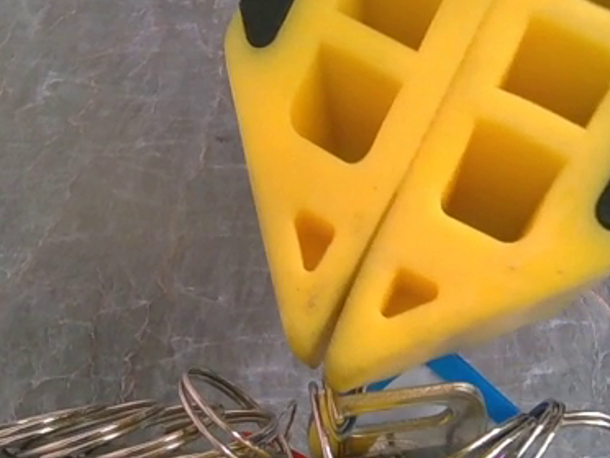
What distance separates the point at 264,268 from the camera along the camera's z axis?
27.9 cm

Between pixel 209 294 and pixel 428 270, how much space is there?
8.25 inches

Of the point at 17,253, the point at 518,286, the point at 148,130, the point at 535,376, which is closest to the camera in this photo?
the point at 518,286

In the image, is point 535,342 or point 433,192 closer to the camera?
point 433,192

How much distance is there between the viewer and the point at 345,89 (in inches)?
2.92

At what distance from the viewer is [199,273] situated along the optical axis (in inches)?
10.84

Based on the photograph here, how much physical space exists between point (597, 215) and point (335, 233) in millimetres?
27

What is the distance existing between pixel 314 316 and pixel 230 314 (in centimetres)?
19.5

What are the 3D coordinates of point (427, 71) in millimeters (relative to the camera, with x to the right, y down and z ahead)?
(13, -16, 67)

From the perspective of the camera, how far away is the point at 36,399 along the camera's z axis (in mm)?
235

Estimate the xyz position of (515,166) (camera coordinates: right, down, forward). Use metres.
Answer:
(0.022, -0.007, 0.068)

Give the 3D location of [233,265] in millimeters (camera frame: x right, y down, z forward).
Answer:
(-30, 16, 279)

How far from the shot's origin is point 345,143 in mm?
83

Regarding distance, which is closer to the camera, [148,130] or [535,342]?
[535,342]

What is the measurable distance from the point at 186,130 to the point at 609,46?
0.290 metres

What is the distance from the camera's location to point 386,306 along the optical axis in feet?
0.231

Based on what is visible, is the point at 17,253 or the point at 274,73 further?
the point at 17,253

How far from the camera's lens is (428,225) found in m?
0.067

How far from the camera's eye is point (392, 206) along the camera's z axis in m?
0.068

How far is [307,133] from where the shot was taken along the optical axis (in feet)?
0.252

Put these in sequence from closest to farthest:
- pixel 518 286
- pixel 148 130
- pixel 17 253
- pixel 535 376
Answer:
pixel 518 286 < pixel 535 376 < pixel 17 253 < pixel 148 130

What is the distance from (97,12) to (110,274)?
20.2 cm
